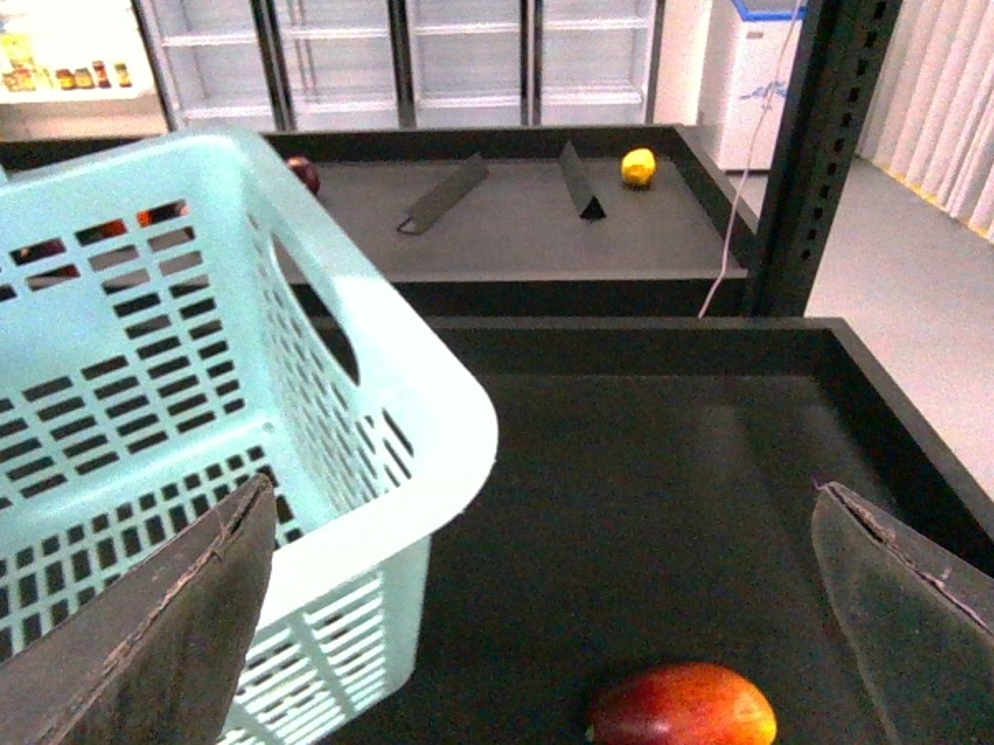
Q: To slide the basket seen at column 147, row 366 to the nearest side edge of the photo, which way should it move, right or left?
A: left
Q: Suppose the picture is shown in a mirror. Does the basket seen at column 147, row 366 then appear on the right?
A: yes
